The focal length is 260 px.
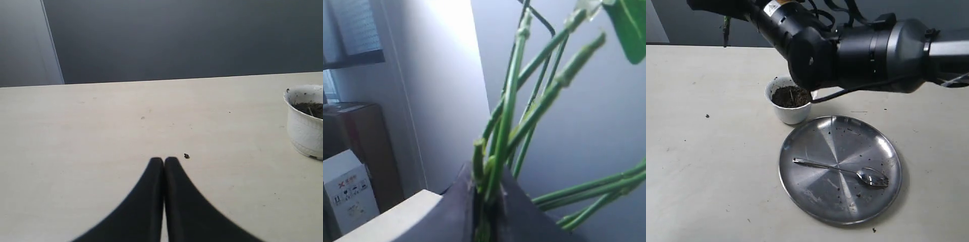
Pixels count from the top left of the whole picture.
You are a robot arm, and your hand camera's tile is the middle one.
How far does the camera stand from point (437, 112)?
1.268 meters

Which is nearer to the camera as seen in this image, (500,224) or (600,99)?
(500,224)

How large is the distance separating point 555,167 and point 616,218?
0.206 meters

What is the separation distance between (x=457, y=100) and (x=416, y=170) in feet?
2.167

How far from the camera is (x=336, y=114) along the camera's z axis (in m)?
1.602

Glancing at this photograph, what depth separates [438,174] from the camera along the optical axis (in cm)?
142.8

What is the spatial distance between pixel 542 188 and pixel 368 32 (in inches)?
49.45

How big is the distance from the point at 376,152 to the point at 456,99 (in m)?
0.874

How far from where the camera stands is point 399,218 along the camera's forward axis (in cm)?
74.8

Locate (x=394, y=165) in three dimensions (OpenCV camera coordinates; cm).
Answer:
(-60.6, 30.2, 181.8)

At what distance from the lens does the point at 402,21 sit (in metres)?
1.233

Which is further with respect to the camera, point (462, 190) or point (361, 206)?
point (361, 206)

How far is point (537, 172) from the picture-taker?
876 millimetres

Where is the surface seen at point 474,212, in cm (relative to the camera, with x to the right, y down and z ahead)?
(-0.3, 2.7, 8.1)

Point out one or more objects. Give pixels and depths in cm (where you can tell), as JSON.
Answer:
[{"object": "green leaf", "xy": [637, 25]}, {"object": "cardboard box", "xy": [343, 197], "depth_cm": 146.9}, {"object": "red flower", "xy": [509, 115]}]

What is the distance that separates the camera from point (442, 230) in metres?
0.068

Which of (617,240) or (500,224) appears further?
(617,240)

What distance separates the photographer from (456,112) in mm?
1167
